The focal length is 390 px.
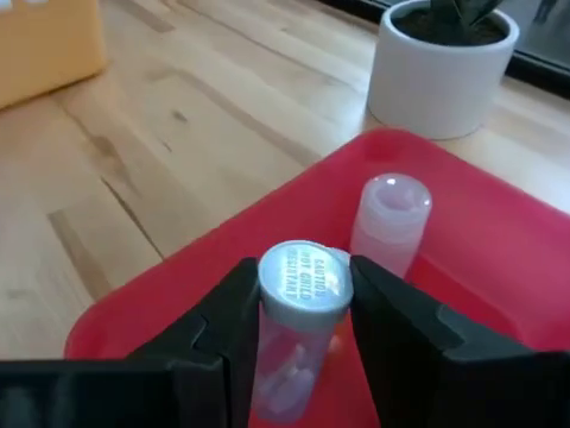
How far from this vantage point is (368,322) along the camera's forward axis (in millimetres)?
89

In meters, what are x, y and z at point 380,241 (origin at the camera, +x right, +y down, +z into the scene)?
(0.044, 0.013, 0.181)

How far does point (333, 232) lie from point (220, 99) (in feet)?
0.64

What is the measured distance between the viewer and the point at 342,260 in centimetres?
10.5

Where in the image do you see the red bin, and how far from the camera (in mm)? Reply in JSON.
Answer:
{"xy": [539, 257], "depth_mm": 173}

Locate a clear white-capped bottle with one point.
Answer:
[298,296]

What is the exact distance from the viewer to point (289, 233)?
0.629 feet

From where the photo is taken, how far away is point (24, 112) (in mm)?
342

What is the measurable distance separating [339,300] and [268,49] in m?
0.38

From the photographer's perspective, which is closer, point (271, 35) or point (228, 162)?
point (228, 162)

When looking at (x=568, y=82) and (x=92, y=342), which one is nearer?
(x=92, y=342)

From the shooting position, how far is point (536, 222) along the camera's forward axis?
17.1 cm

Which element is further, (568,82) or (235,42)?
(235,42)

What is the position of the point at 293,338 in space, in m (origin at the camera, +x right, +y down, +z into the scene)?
(0.002, 0.032, 0.100)

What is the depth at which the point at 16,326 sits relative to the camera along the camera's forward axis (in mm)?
201

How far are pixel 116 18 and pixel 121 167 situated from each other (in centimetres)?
30.6

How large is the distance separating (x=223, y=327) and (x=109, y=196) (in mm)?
231

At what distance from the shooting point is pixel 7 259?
231 mm

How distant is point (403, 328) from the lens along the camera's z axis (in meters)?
0.07
